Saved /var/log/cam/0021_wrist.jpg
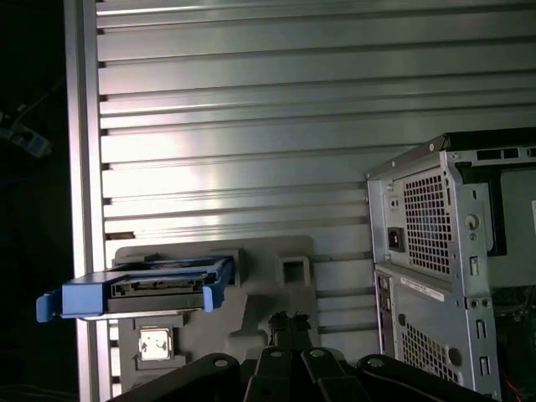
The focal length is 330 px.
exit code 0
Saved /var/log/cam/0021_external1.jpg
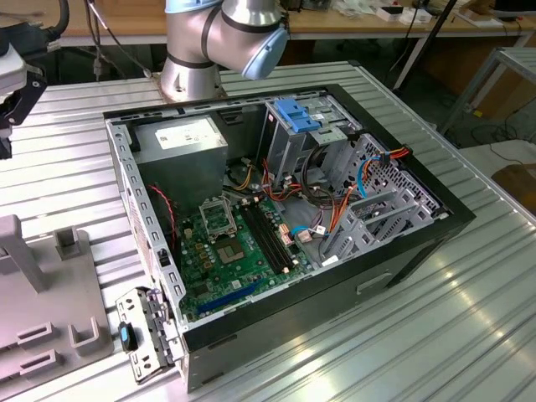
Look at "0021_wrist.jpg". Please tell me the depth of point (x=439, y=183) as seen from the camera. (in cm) The distance between the camera and point (x=439, y=183) comes out to 24 centimeters.
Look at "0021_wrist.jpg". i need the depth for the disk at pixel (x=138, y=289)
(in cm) From where the picture was taken, the disk at pixel (x=138, y=289) is about 22 centimeters away.
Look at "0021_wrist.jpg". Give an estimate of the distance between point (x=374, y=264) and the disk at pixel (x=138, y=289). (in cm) A string stretched from point (x=374, y=264) to the disk at pixel (x=138, y=289) would measure 25 centimeters.
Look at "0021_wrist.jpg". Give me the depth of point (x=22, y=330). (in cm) The picture puts point (x=22, y=330) at a depth of 115 centimeters.
